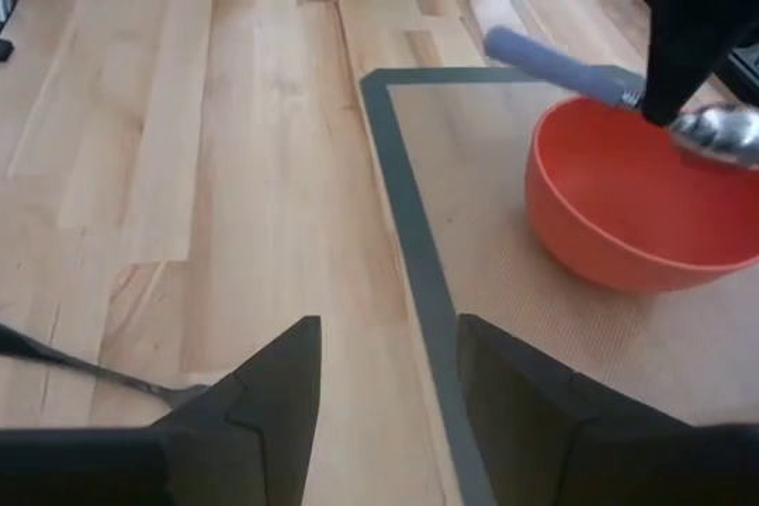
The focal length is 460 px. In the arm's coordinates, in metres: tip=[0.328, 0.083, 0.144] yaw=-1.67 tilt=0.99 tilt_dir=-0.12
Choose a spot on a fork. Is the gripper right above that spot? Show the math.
Fork: at (45, 349)
Spot straight below the gripper: (358, 471)
Offset right in the image: about -0.182 m
Offset up in the image: about 0.060 m
Image right, in the arm's axes = (cos(yaw), sin(yaw)) = (cos(-1.67), sin(-1.67)) = (-0.099, -0.995)
Image up, in the arm's axes = (-sin(yaw), cos(yaw)) = (0.995, -0.099)
Move = offset right * image right + offset up * image up = -0.182 * (-0.099, -0.995) + 0.060 * (0.995, -0.099) = (0.078, 0.175) m
Target = tip + move = (0.328, 0.083) + (0.078, 0.175) = (0.406, 0.258) m
Length of the move = sqrt(0.078^2 + 0.175^2) = 0.192 m
Lined up (within 0.02 m)? 0.192 >= 0.02, so no
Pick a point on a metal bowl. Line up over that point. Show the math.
Metal bowl: at (728, 134)
Spot straight below the gripper: (358, 471)
Offset right in the image: about 0.191 m
Offset up in the image: about 0.145 m
Image right, in the arm's axes = (cos(yaw), sin(yaw)) = (cos(-1.67), sin(-1.67)) = (-0.099, -0.995)
Image up, in the arm's axes = (-sin(yaw), cos(yaw)) = (0.995, -0.099)
Move = offset right * image right + offset up * image up = 0.191 * (-0.099, -0.995) + 0.145 * (0.995, -0.099) = (0.125, -0.204) m
Target = tip + move = (0.328, 0.083) + (0.125, -0.204) = (0.453, -0.121) m
Length of the move = sqrt(0.125^2 + (-0.204)^2) = 0.239 m
Lined up already (within 0.02 m)? 0.239 >= 0.02, so no
